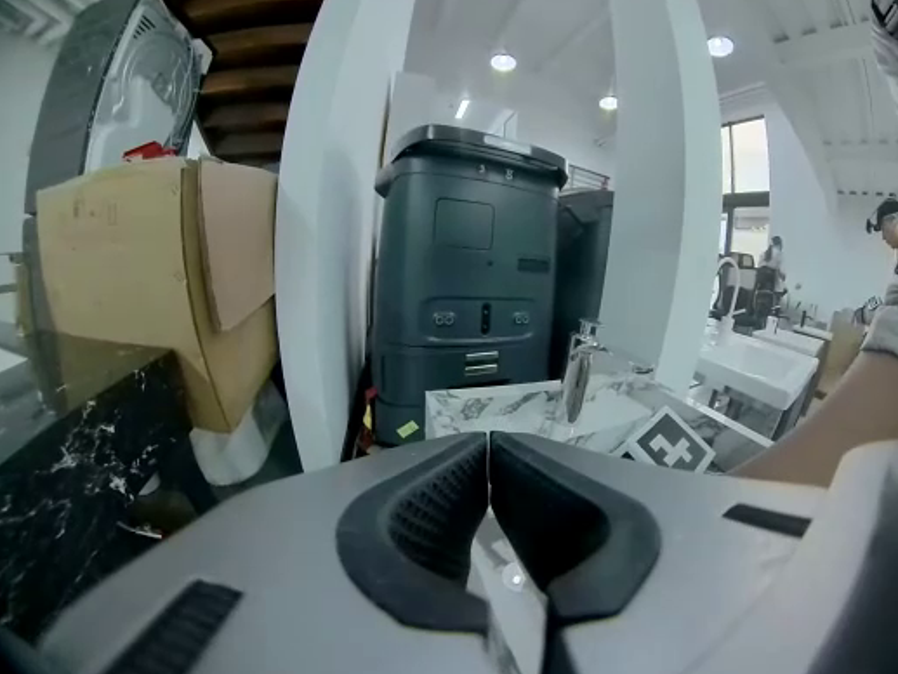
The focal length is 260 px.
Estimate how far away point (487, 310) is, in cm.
75.0
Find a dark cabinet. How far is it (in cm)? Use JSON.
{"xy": [462, 290], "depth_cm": 71.3}
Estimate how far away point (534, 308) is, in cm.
81.8
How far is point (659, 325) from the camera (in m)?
0.594
